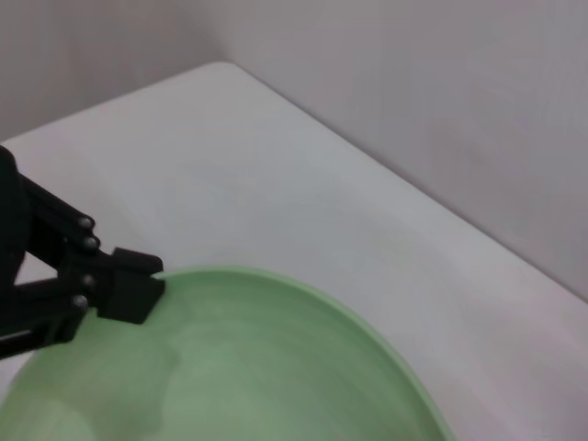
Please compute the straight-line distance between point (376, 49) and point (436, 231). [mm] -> Roughly 163 mm in a straight line.
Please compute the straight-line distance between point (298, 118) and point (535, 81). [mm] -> Roughly 283 mm in a straight line.
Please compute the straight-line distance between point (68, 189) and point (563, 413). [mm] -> Roughly 448 mm in a straight line.
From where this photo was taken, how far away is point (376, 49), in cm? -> Depth: 47.4 cm.
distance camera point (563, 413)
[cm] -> I'd say 35.0 cm.
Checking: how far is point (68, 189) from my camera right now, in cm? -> The camera is 52.8 cm from point (68, 189).
